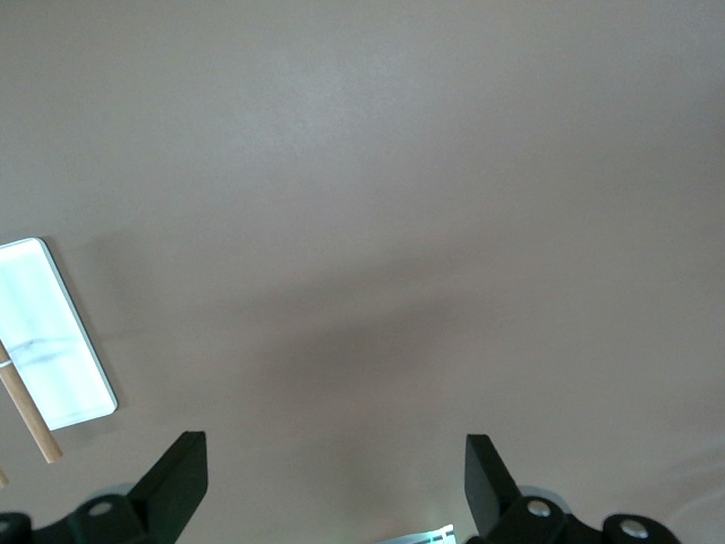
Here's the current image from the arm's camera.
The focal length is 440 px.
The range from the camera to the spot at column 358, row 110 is 50.2 cm.
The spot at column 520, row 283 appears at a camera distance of 56.4 cm.
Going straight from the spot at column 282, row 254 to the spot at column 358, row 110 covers 19.1 cm.
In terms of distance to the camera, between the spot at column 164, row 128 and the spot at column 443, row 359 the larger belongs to the spot at column 443, row 359.
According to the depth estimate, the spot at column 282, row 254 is 53.7 cm from the camera.
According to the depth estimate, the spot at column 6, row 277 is 52.1 cm from the camera.
